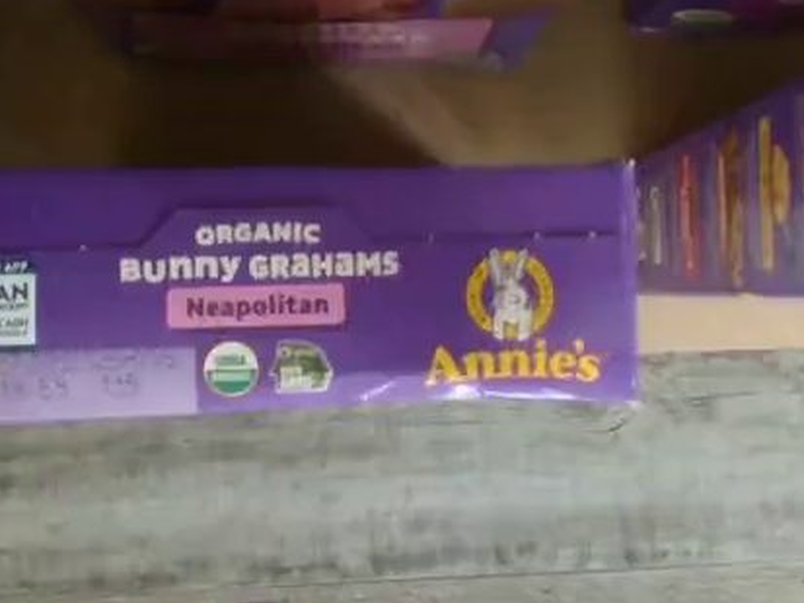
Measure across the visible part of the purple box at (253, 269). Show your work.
Actual size ~ 4.3 cm
Edges: (253, 169), (255, 410)
Size in pixels = sqrt((255 - 253)**2 + (410 - 169)**2) = 241 px
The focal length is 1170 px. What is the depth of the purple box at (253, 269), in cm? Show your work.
Distance = focal length * actual size / size in pixels = 1170 * 4.3 / 241 = 20.9 cm
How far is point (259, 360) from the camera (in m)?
0.207
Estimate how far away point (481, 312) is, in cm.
20.9
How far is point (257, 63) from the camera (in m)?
0.410
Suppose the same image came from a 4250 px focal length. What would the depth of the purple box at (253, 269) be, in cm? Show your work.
Distance = focal length * actual size / size in pixels = 4250 * 4.3 / 241 = 75.8 cm
